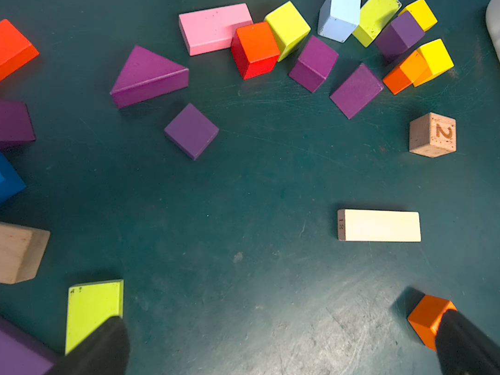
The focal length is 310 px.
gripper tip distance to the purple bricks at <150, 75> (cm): 18.6
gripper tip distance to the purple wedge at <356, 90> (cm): 22.5
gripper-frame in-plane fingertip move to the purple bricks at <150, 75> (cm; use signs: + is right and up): -9.3, 2.8
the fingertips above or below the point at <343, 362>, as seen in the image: above
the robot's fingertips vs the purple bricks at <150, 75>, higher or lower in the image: lower
